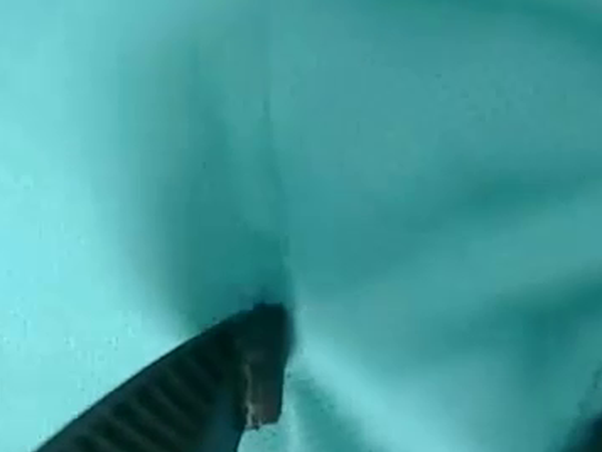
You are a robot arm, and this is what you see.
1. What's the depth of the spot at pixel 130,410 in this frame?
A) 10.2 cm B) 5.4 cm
A)
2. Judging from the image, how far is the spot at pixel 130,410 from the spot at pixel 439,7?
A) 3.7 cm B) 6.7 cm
B)
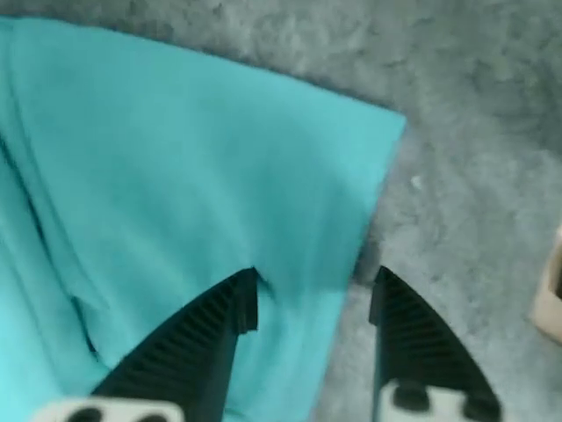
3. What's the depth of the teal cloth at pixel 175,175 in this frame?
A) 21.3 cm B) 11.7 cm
B)
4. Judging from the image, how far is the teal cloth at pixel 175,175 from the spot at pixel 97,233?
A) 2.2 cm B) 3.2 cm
B)
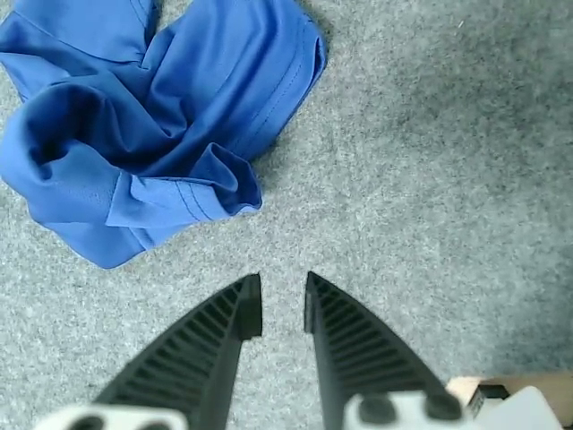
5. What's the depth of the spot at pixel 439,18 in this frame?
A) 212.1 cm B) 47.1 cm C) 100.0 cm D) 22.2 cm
D)
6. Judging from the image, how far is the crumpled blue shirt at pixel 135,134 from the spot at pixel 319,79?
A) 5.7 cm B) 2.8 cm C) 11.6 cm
C)
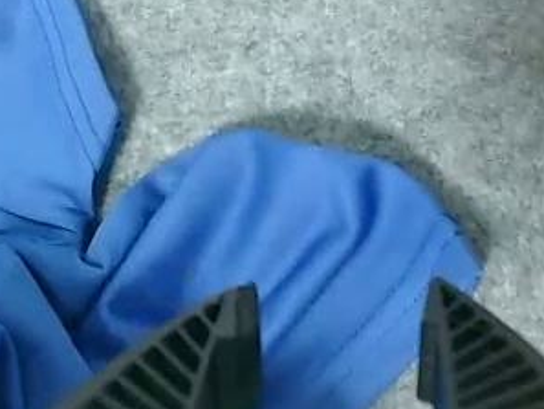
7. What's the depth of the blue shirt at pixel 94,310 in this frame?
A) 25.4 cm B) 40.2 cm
A)
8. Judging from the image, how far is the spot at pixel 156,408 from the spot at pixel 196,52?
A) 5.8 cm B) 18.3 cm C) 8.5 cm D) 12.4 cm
B)
